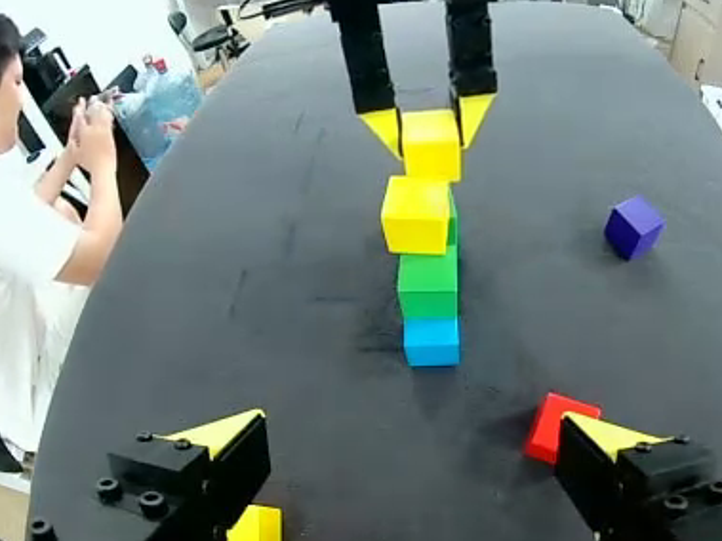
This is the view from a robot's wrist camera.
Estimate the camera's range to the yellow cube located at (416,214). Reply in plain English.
Roughly 19.1 cm from the viewpoint.

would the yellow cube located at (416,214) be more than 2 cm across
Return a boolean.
true

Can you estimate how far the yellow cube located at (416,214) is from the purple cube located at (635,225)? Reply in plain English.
Around 16.3 cm, point to point.

